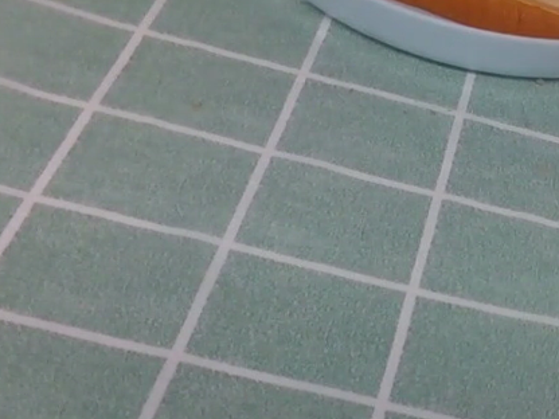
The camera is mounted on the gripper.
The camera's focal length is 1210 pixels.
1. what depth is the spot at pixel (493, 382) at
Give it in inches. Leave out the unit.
11.0
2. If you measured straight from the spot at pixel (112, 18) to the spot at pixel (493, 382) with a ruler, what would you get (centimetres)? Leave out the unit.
16.7
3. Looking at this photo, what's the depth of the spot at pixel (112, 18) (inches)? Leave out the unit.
14.8
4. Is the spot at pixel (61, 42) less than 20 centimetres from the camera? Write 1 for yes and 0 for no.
0
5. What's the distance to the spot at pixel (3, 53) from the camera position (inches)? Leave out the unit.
14.1
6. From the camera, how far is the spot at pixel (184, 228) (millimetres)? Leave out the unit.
310
